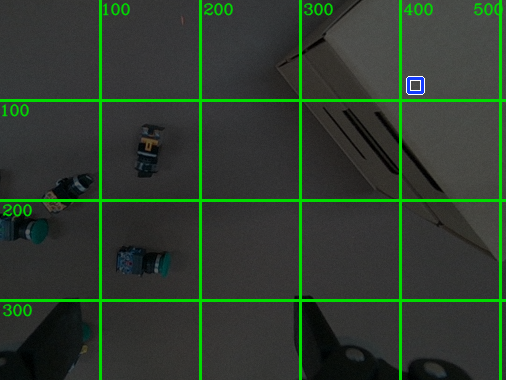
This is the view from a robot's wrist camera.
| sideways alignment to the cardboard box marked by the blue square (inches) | right: 6.6 |
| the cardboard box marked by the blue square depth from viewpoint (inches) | 10.8 |
